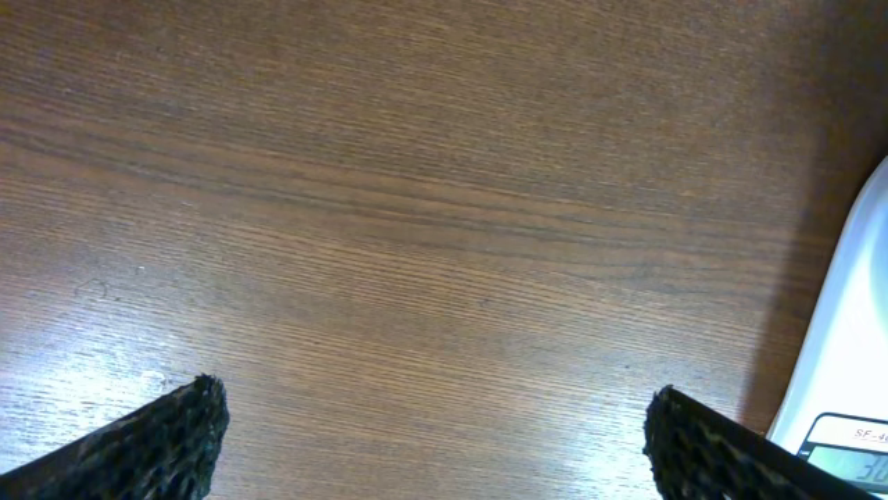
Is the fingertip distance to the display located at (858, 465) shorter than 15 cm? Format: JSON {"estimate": false}
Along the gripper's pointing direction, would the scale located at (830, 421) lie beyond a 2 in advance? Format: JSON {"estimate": true}
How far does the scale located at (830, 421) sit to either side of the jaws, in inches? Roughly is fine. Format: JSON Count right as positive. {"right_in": 7}
